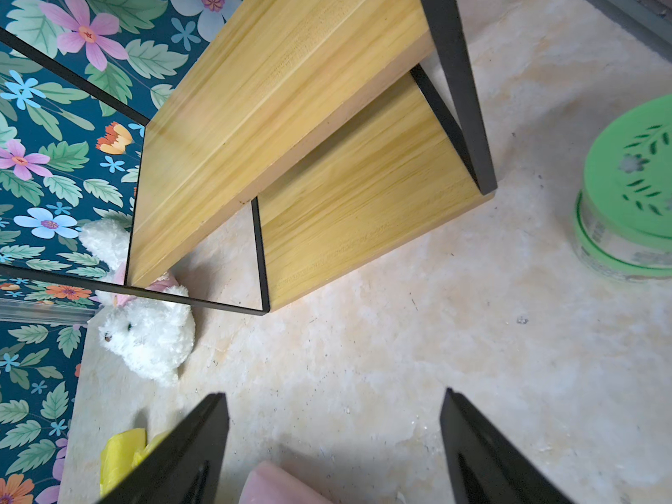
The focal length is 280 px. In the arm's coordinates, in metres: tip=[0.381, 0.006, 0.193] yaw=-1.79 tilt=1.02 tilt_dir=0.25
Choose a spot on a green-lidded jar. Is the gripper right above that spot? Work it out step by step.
Green-lidded jar: at (649, 208)
Spot straight below the gripper: (467, 391)
Gap right in the picture ≈ 0.109 m
Gap up in the picture ≈ 0.076 m
Picture right, in the arm's axes = (cos(yaw), sin(yaw)) = (cos(-1.79), sin(-1.79)) = (-0.217, -0.976)
Picture up, in the arm's axes = (-sin(yaw), cos(yaw)) = (0.976, -0.217)
Move = gap right · picture right + gap up · picture up = 0.109 · (-0.217, -0.976) + 0.076 · (0.976, -0.217) = (0.051, -0.123) m
New position = tip + move = (0.381, 0.006) + (0.051, -0.123) = (0.432, -0.117) m
Distance to move = √(0.051² + (-0.123)²) = 0.133 m
Lined up (within 0.02 m)? 0.133 ≥ 0.02, so no
